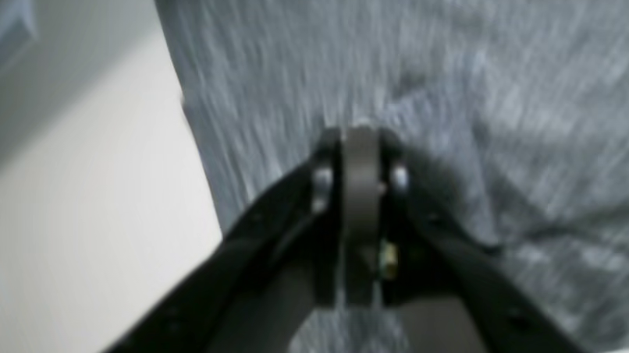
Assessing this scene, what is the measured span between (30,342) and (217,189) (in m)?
0.24

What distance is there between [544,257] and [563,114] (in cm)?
5.9

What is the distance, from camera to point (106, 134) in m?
0.33

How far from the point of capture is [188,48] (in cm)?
29.2

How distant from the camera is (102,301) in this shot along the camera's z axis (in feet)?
1.04

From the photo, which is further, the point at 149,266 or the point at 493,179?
the point at 149,266

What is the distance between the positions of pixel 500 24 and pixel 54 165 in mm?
355

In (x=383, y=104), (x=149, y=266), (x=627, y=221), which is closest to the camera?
(x=627, y=221)

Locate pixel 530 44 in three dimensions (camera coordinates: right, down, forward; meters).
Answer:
(0.092, -0.057, 0.174)

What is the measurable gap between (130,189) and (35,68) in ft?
0.61

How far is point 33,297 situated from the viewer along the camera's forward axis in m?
0.37

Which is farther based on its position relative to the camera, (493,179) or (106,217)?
(106,217)

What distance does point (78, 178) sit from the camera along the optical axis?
1.143ft

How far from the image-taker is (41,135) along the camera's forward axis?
387 millimetres

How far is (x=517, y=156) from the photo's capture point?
171mm

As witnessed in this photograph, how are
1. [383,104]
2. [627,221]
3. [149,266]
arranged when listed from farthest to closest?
[149,266] > [383,104] > [627,221]

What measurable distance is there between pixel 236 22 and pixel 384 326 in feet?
0.66

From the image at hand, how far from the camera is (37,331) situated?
1.179 ft

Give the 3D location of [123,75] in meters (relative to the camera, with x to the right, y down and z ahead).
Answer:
(-0.139, -0.075, 0.331)

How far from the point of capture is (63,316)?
341 millimetres

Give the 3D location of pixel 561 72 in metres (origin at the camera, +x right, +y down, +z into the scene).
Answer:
(0.101, -0.043, 0.165)

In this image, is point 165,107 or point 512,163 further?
point 165,107

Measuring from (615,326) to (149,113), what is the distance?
29.5 centimetres
